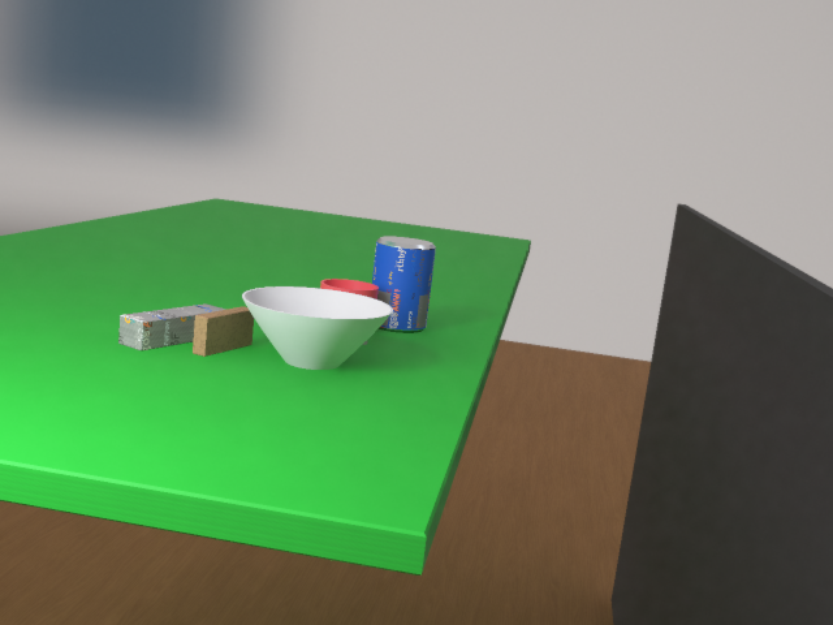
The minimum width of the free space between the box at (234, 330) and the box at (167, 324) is 2.6 cm.
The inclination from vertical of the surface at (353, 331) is 36 degrees.
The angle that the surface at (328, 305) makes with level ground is 54 degrees.
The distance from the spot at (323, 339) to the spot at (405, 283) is 25.7 cm.
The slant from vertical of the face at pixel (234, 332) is 0 degrees.
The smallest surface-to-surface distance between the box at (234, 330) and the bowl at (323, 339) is 1.7 cm.
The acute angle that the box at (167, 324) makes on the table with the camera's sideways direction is 57 degrees.
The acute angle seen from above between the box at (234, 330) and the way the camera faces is 26 degrees.
